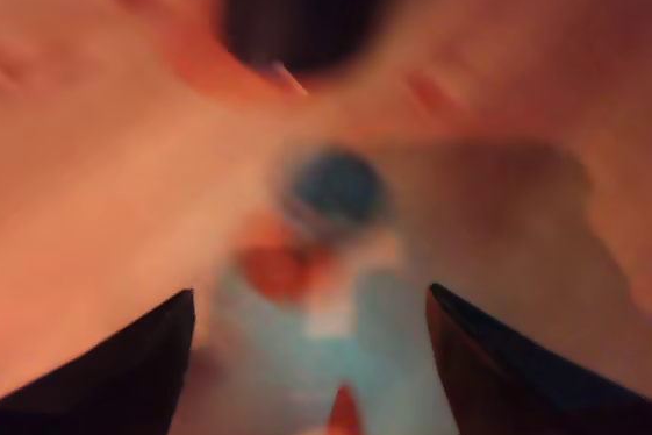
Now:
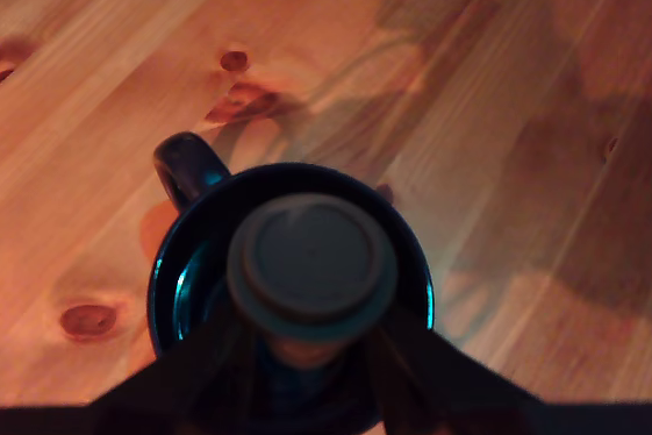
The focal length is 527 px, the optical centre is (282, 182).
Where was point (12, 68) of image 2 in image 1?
out of view
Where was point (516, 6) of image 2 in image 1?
out of view
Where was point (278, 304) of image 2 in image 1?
moved
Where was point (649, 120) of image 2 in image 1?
out of view
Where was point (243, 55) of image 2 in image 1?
out of view
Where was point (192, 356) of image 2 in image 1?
on the gripper
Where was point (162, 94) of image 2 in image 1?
out of view
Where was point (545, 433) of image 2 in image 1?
on the gripper
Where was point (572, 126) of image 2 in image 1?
out of view
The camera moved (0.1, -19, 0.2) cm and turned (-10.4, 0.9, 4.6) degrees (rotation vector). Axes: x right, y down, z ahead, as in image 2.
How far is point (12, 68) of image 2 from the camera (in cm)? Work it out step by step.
In image 1: out of view, so can't triangulate
Depth: about 27.5 cm
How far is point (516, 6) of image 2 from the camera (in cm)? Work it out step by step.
In image 1: out of view, so can't triangulate
Depth: about 32.0 cm
